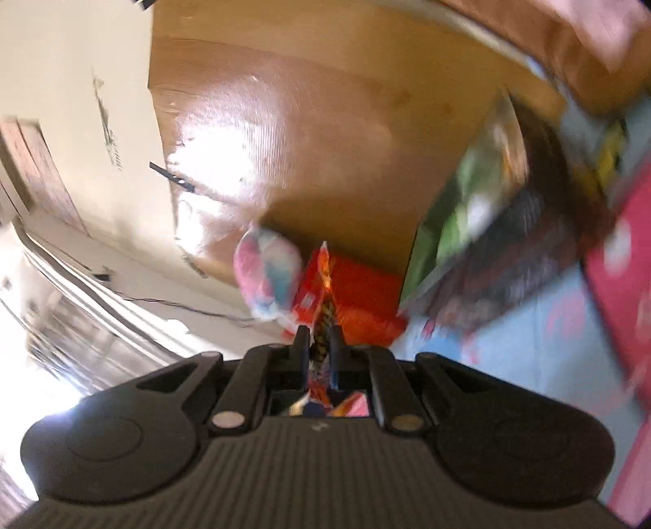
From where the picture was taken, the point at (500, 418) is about 50 mm away.
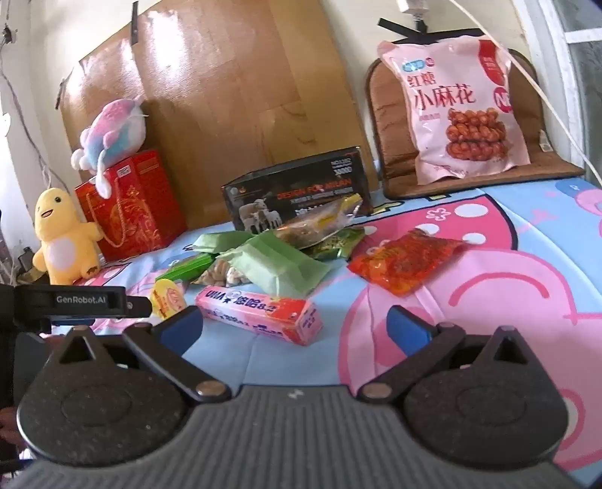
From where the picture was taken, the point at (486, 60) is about 290 mm away.
